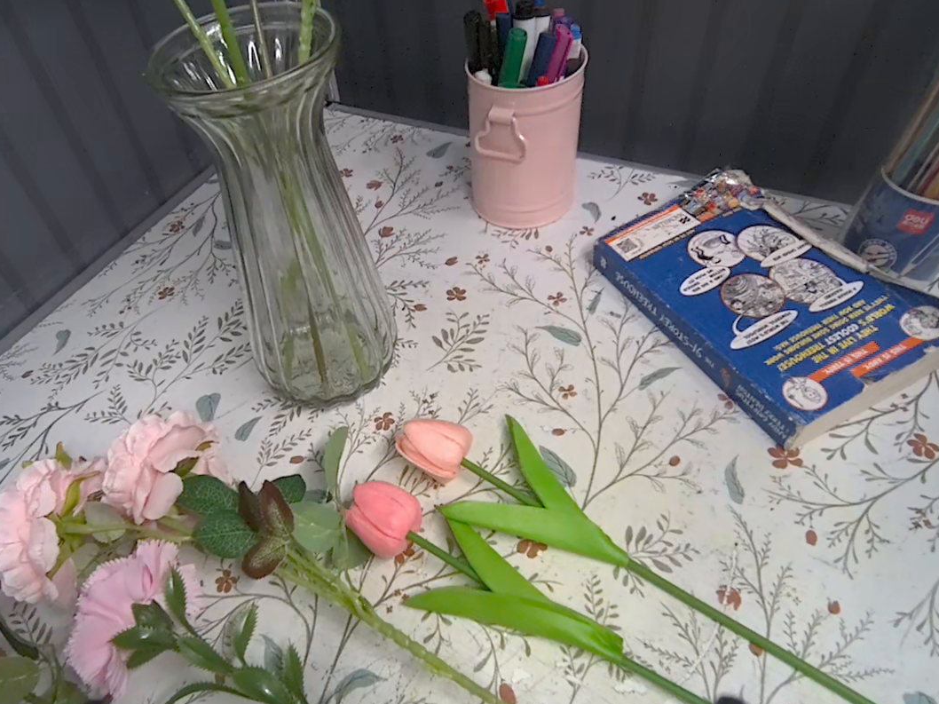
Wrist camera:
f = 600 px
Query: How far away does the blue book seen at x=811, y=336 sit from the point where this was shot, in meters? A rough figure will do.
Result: 0.38 meters
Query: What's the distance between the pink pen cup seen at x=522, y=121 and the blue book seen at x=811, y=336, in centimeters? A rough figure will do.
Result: 24 centimeters
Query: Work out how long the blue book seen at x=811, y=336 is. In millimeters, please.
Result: 197 millimeters
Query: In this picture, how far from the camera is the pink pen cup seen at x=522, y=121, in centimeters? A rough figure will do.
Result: 45 centimeters
